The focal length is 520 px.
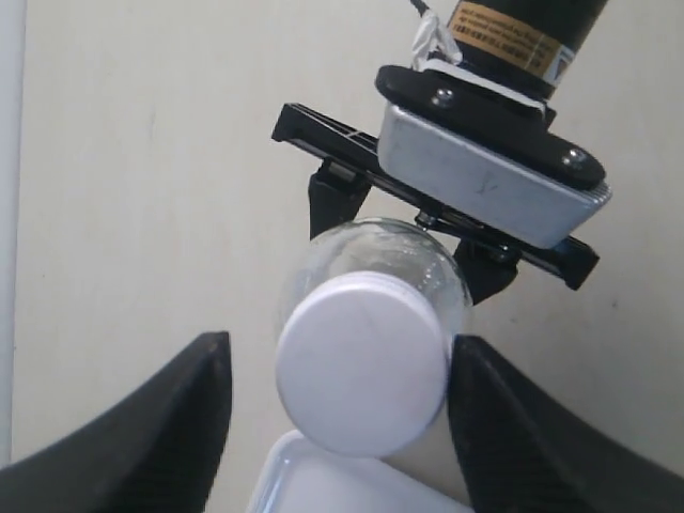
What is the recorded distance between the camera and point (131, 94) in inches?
17.52

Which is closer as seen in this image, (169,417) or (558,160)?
(169,417)

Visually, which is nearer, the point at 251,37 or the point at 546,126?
the point at 546,126

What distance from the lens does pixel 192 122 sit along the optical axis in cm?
42.1

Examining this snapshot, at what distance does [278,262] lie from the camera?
37.9 cm

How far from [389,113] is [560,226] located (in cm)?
6.5

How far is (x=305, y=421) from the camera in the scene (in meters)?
0.118

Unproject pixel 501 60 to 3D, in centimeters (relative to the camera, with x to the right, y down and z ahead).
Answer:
(6.5, -6.9, 21.2)

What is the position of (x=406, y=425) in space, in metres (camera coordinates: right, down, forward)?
(0.014, 0.041, 0.113)

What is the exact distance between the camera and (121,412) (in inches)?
3.24

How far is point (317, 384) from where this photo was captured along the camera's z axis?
118mm

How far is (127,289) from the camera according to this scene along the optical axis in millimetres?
418

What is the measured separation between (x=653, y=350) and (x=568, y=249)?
0.366ft

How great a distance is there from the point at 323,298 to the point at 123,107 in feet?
1.283

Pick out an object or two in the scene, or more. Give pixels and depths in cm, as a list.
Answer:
- bottle cap (361, 374): 11.6 cm

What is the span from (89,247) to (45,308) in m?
0.064

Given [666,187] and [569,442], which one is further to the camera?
[666,187]

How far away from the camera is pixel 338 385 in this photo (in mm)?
117
